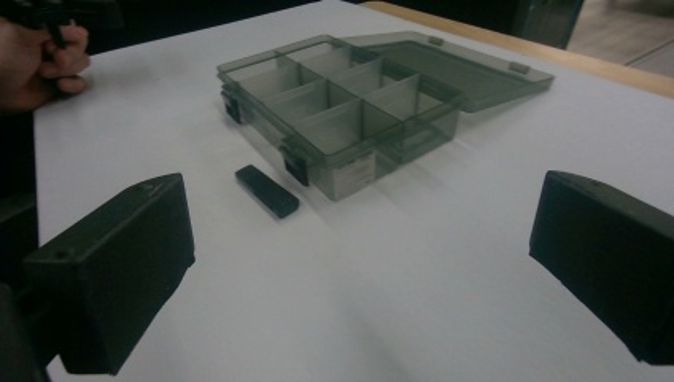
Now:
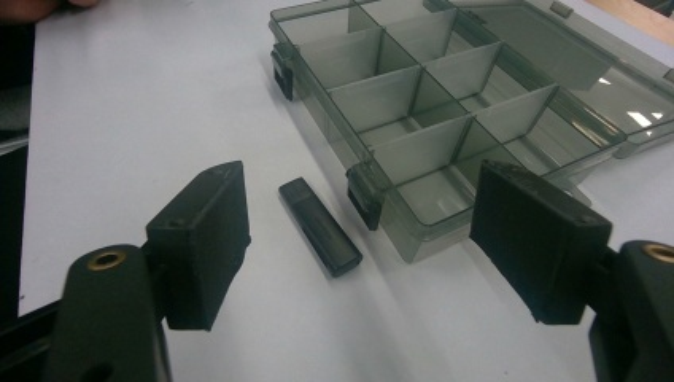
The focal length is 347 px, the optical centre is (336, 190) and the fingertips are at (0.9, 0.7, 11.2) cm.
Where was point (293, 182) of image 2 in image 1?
[245, 168]
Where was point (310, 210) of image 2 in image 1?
[258, 181]
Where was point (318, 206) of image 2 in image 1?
[265, 178]
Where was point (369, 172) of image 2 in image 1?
[293, 140]
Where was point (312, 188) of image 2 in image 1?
[260, 170]
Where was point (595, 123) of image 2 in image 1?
[446, 91]
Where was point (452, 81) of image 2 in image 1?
[355, 90]
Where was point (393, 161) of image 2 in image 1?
[312, 136]
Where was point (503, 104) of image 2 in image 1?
[382, 90]
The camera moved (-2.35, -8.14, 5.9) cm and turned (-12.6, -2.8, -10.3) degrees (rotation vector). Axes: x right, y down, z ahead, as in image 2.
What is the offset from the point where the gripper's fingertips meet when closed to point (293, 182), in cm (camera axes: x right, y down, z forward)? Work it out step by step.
In image 1: (245, 168)
Lens distortion: small
With the camera's turn undone = (245, 168) rotated by (12.6, 2.8, 10.3) degrees = (272, 75)
Shift in y = 75 - 182 = -107 px
Pixels from centre = 75 - 190 = -115 px
Depth = (focal length × move down - pixels from centre × move ahead) / shift = (347 × (-8.14) - (-115) × 5.9) / (-107) = (-2824.58 - (-678.5)) / (-107) = -2146.08 / (-107) = 20.1 cm
Right of the camera = (x - centre x) × depth / focal length = (293 - 336) × 20.1 / 347 = -2.5 cm
Down from the camera = (y - centre y) × depth / focal length = (182 - 190) × 20.1 / 347 = -0.5 cm
Offset = (right, down, depth) - fingertips = (-2.5, -0.5, 20.1) - (0.9, 0.7, 11.2) = (-3.4, -1.2, 8.9) cm
Between the fingers? no
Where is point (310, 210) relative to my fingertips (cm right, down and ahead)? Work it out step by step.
In image 1: (258, 181)
Lens distortion: small
With the camera's turn undone = (258, 181) rotated by (12.6, 2.8, 10.3) degrees = (283, 91)
Shift in y = 91 - 210 = -119 px
Pixels from centre = 91 - 190 = -99 px
Depth = (focal length × move down - pixels from centre × move ahead) / shift = (347 × (-8.14) - (-99) × 5.9) / (-119) = (-2824.58 - (-584.1)) / (-119) = -2240.48 / (-119) = 18.8 cm
Right of the camera = (x - centre x) × depth / focal length = (310 - 336) × 18.8 / 347 = -1.4 cm
Down from the camera = (y - centre y) × depth / focal length = (210 - 190) × 18.8 / 347 = 1.1 cm
Offset = (right, down, depth) - fingertips = (-1.4, 1.1, 18.8) - (0.9, 0.7, 11.2) = (-2.3, 0.4, 7.6) cm
Between the fingers? no
